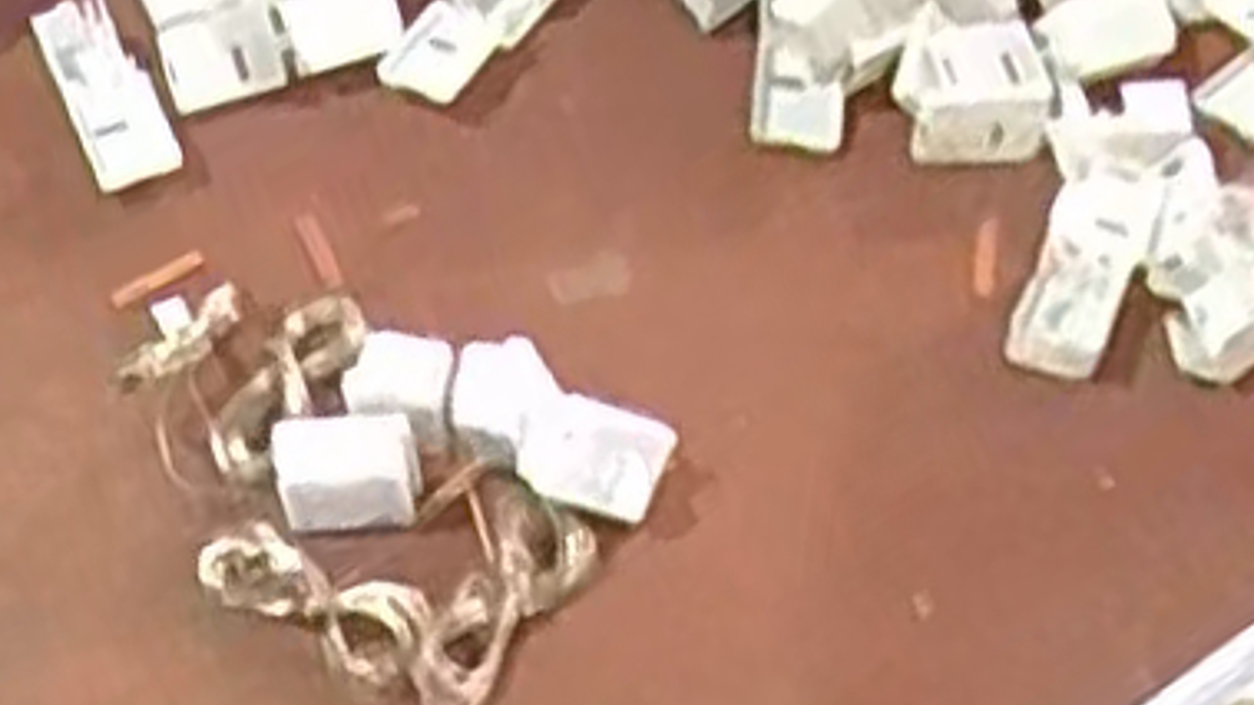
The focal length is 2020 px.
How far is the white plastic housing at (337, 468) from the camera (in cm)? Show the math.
Edge pixels: (272, 473), (422, 474)
Real size ≈ 2.9 cm
Size in pixels = sqrt((422 - 272)^2 + (474 - 473)^2) = 150 px
Depth = focal length * real size / size in pixels = 2020 * 2.9 / 150 = 39.1 cm
